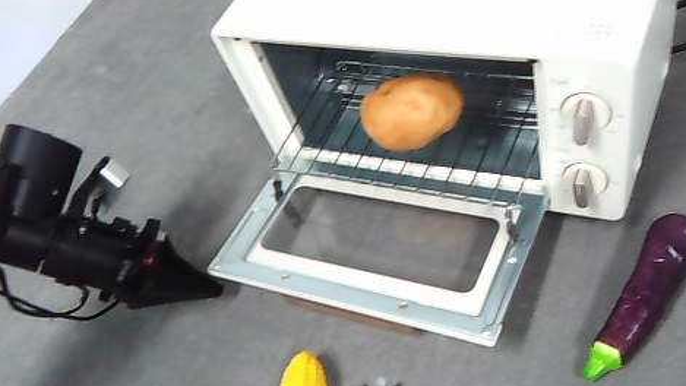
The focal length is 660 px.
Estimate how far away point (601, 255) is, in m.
0.603
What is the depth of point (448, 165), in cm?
64.1
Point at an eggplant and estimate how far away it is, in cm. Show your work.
Location: (670, 246)
Opposite edges: (608, 372), (685, 215)
Size in the image = sqrt((685 - 608)^2 + (372 - 215)^2) = 175 px
Physical size ≈ 15.2 cm
Distance = focal length * physical size / size in the image = 660 * 15.2 / 175 = 57.3 cm
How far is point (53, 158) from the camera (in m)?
0.546
